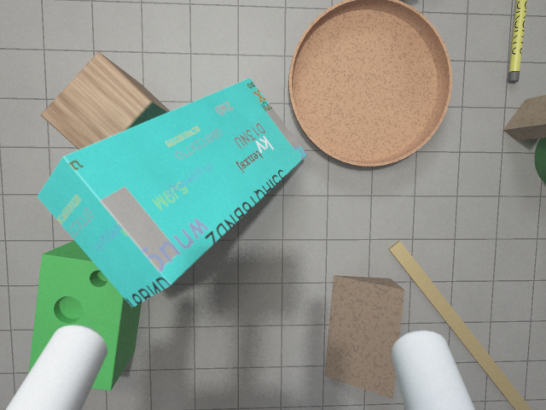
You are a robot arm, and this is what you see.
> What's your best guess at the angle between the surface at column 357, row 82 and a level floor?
0°.
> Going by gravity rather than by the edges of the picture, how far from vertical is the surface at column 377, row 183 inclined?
90°.
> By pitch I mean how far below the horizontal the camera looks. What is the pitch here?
83°.
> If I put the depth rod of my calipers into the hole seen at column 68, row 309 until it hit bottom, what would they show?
0.8 cm.
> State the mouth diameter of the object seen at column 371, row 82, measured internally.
13.1 cm.
